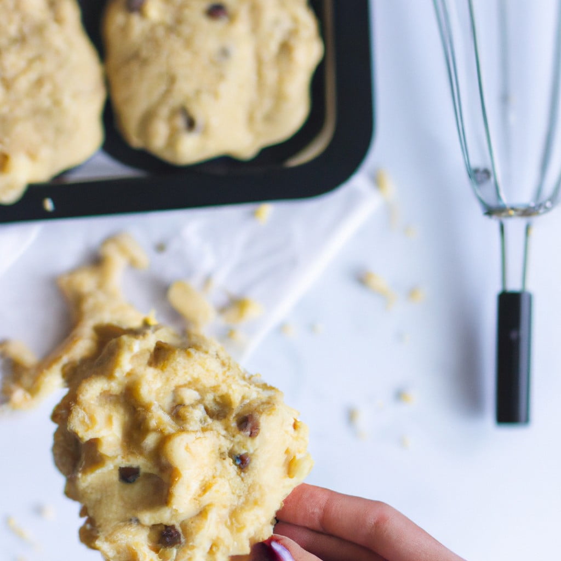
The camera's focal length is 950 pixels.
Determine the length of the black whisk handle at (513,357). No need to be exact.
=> 6 cm
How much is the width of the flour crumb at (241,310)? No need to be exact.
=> 1 cm
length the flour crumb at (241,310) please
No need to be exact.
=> 2 cm
